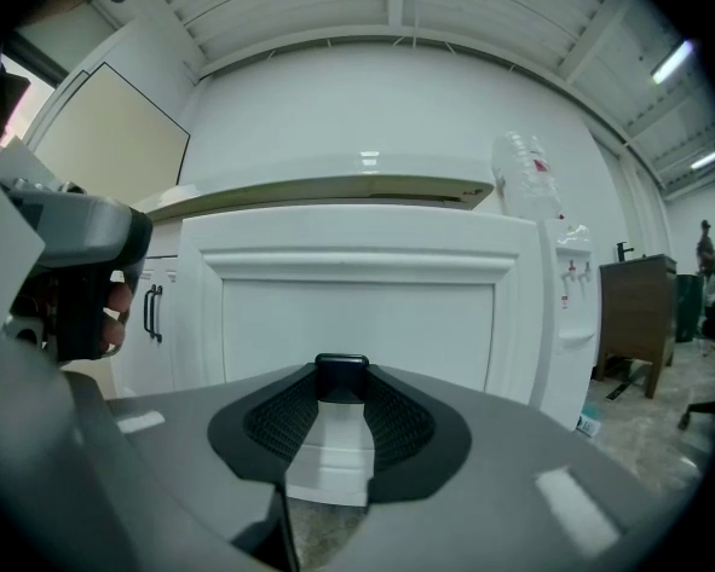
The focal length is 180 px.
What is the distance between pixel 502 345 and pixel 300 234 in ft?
0.58

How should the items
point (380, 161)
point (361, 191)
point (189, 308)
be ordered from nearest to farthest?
point (189, 308) → point (380, 161) → point (361, 191)

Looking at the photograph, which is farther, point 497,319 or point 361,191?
point 361,191

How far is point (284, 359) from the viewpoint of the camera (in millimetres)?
125

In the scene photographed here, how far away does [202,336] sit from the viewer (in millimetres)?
116

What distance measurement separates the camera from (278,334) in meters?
0.12

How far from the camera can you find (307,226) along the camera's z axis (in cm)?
11.6

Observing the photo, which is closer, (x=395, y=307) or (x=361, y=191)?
(x=395, y=307)

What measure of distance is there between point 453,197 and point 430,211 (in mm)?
213

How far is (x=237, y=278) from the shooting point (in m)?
0.12

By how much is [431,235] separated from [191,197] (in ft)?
1.31

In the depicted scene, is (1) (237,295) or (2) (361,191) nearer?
(1) (237,295)

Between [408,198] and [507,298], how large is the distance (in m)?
0.22

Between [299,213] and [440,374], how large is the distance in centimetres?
15.6

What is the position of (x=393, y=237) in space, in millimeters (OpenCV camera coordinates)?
(24, -32, 117)

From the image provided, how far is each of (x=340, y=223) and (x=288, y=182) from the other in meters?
0.19

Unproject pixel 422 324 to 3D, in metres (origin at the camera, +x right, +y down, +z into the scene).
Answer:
(0.046, 0.027, 0.125)

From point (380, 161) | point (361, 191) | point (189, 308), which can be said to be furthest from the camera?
point (361, 191)

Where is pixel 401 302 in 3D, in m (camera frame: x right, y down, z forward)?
(0.030, 0.012, 0.125)

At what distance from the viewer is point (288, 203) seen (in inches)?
11.25

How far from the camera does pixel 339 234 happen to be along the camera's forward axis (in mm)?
116

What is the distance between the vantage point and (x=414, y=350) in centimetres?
12.5

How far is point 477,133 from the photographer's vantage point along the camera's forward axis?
2.454 ft
